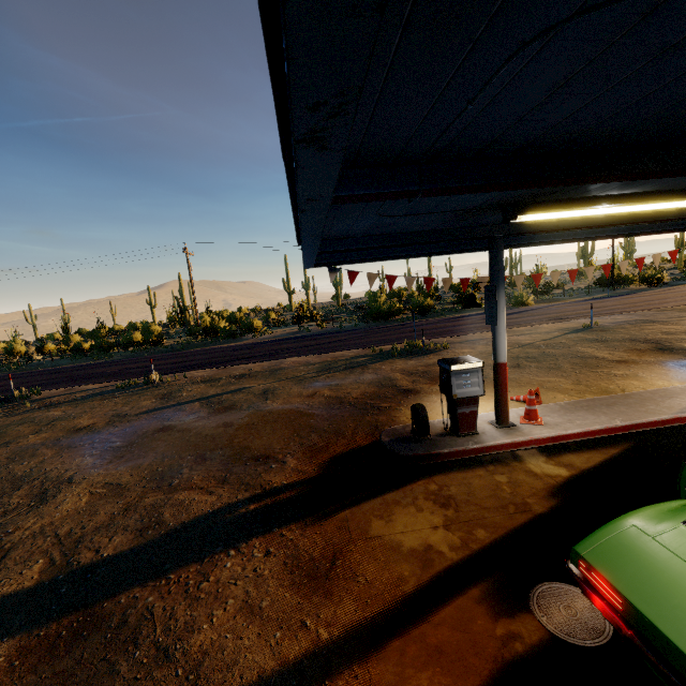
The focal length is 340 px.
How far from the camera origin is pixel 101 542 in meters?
5.16

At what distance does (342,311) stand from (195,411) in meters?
34.0

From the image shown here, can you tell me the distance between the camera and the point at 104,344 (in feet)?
94.8

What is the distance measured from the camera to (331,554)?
4512mm

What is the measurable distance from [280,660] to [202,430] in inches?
272

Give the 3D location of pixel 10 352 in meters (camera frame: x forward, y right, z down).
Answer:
(36.25, -35.17, 0.96)

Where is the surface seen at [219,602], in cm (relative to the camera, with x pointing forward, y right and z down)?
(390, -141, 296)

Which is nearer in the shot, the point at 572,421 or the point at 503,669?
the point at 503,669

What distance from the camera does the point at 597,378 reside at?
999 centimetres

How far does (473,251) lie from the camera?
899cm

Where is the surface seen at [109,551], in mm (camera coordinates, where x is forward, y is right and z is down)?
(4953, -3367, 3011)

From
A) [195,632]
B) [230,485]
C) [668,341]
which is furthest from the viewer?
[668,341]

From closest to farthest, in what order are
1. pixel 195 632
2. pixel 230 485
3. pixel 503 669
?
pixel 503 669 < pixel 195 632 < pixel 230 485

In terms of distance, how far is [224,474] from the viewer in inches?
271

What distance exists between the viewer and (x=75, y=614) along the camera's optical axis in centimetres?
397

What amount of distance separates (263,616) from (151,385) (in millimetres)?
13622

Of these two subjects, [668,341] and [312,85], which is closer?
[312,85]

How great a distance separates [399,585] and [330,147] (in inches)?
177

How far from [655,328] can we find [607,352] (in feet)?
15.4

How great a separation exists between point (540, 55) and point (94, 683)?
576cm

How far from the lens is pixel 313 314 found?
3875cm

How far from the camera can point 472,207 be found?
476 centimetres

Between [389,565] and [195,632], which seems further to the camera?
[389,565]
